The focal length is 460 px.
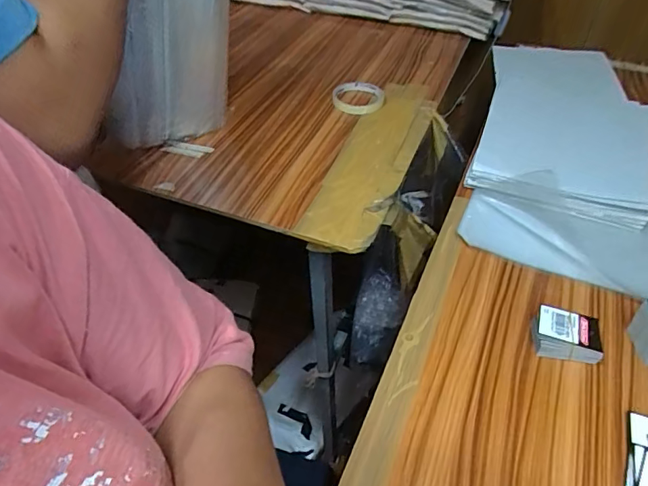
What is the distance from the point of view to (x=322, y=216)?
55.9cm

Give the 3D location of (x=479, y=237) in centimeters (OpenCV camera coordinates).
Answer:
(19.5, -0.6, 57.7)

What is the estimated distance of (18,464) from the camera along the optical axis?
0.603ft

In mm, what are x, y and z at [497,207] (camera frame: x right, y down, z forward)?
(211, -43, 556)

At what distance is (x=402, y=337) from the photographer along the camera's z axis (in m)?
0.441

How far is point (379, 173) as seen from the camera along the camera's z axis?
61.5 cm

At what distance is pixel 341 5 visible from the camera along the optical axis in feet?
3.393

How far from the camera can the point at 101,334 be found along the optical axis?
0.242m

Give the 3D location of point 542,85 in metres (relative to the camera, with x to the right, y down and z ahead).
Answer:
(0.356, -0.256, 0.747)

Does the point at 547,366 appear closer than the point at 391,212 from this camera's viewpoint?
Yes

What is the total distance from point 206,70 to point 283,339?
0.891 metres

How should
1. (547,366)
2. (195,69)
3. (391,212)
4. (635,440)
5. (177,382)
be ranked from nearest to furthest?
(177,382), (635,440), (547,366), (391,212), (195,69)

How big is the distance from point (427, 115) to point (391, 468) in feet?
1.777

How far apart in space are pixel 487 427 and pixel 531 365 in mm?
80

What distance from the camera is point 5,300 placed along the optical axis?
0.183 m

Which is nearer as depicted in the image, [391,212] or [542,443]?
[542,443]

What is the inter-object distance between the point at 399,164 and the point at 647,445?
40.5cm

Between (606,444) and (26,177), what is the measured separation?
0.433 m

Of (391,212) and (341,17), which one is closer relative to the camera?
(391,212)

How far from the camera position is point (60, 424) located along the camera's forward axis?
0.646 ft

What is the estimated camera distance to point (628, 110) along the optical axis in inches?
27.39

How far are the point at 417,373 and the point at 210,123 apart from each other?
471 mm

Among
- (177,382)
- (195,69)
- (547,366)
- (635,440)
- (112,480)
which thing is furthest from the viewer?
(195,69)
